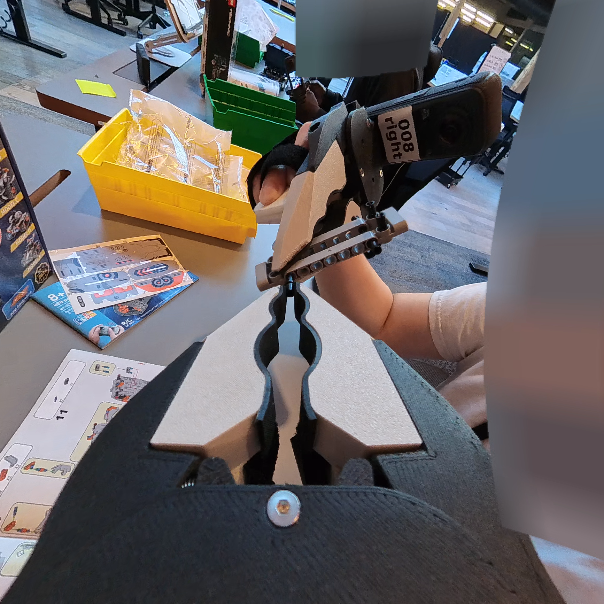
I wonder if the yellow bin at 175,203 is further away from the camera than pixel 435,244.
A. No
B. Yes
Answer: A. No
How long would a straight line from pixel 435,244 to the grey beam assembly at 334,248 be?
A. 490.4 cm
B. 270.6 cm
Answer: B. 270.6 cm
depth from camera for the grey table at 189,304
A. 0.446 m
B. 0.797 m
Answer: A. 0.446 m
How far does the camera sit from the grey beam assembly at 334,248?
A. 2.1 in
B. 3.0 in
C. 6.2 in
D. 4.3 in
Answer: C. 6.2 in
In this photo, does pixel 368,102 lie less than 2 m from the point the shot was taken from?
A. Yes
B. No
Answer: A. Yes
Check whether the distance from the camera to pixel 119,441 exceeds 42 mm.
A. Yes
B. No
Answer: A. Yes
